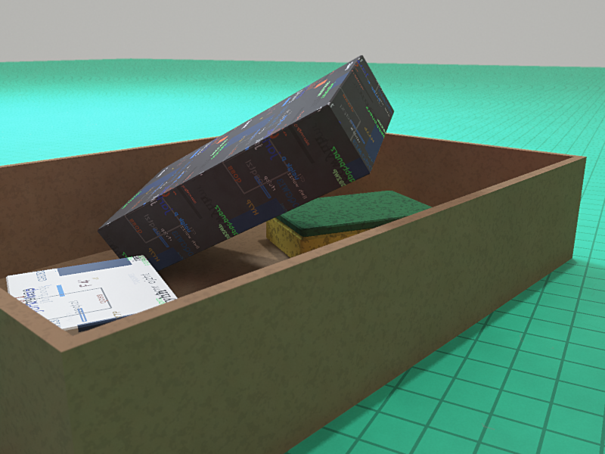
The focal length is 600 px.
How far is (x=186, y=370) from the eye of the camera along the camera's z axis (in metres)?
0.184

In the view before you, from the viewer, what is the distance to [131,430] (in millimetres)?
173

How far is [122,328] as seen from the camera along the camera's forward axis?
164 mm

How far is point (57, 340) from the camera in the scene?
0.158 metres

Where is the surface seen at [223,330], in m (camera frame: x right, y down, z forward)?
(-0.025, 0.033, 0.192)

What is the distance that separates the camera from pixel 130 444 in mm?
174

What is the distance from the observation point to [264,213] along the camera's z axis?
0.335 metres

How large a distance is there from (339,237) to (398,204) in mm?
72

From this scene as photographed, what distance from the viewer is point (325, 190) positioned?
31.7 centimetres

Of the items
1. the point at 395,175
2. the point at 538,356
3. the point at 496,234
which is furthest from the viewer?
the point at 395,175

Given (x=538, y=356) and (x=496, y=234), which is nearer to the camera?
(x=538, y=356)

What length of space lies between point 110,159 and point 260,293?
0.884ft

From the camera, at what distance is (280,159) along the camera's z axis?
0.315 metres

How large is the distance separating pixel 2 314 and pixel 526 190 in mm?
285

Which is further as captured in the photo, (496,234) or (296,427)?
(496,234)

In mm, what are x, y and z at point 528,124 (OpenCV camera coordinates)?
(440, -200, 1169)

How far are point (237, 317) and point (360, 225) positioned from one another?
9.03 inches

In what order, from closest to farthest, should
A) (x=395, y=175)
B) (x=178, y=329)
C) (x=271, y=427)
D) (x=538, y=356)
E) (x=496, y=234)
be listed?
(x=178, y=329)
(x=271, y=427)
(x=538, y=356)
(x=496, y=234)
(x=395, y=175)

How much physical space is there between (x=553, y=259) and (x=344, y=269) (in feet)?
0.767

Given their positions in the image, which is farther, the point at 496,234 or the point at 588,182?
the point at 588,182

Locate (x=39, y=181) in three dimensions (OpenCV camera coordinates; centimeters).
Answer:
(-17.3, -3.0, 39.6)

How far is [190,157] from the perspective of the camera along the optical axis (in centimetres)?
41.5

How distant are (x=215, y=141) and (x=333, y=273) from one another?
208 millimetres
